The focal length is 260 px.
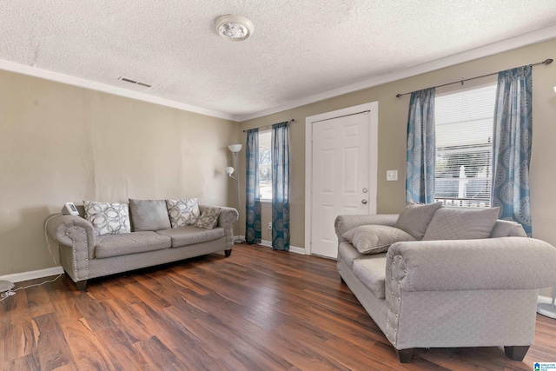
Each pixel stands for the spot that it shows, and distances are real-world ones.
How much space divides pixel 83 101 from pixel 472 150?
4.63 meters

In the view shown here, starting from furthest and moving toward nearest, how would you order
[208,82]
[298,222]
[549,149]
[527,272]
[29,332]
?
1. [298,222]
2. [208,82]
3. [549,149]
4. [29,332]
5. [527,272]

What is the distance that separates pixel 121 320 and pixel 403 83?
12.2 ft

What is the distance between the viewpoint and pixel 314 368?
1.50 metres

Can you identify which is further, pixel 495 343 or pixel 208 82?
pixel 208 82

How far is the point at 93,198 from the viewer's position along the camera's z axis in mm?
3412

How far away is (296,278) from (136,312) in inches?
63.9

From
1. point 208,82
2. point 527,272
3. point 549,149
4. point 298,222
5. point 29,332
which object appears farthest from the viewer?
point 298,222

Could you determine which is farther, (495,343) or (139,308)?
(139,308)

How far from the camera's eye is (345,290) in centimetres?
263

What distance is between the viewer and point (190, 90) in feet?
12.1

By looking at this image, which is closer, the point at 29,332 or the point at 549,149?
the point at 29,332

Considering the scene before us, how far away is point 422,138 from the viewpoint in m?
2.83

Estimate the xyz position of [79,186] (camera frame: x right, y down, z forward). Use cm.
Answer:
(-256, 1, 330)

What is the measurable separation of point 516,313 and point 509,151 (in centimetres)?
153

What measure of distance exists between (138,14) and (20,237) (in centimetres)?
282

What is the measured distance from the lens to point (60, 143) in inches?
125

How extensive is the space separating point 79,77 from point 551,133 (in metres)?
5.07

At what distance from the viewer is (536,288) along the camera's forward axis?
146 centimetres

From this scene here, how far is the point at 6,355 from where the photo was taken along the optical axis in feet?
5.26

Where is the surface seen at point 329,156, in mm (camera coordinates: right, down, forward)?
(761, -422, 3770)

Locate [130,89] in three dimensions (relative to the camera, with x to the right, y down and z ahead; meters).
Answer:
(-2.08, -1.36, 3.62)

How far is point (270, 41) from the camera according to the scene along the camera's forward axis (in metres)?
2.42
